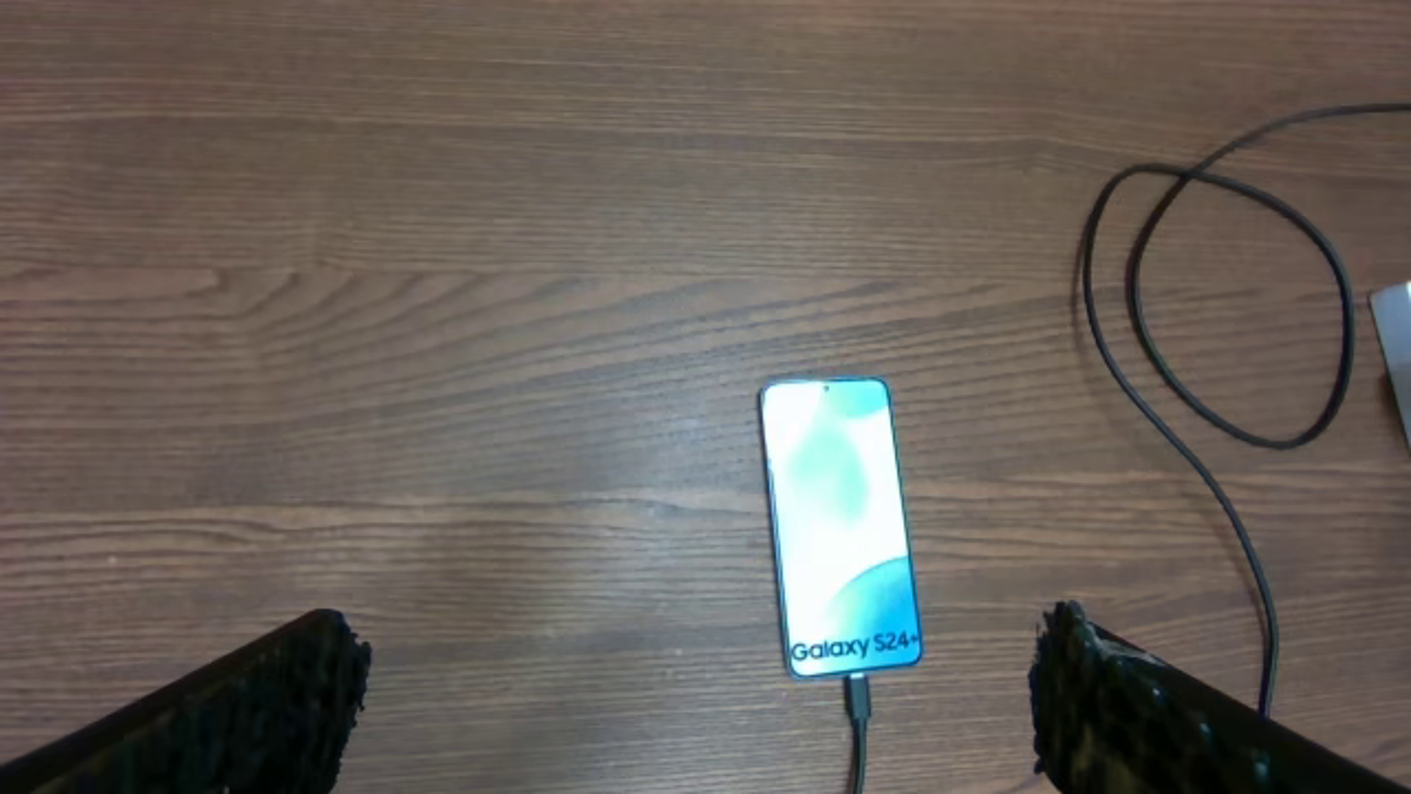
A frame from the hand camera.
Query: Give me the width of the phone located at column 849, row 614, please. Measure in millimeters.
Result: 73 millimeters
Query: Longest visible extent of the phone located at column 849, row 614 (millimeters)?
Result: 157 millimeters
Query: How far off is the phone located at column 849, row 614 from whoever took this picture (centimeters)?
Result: 38.0 centimeters
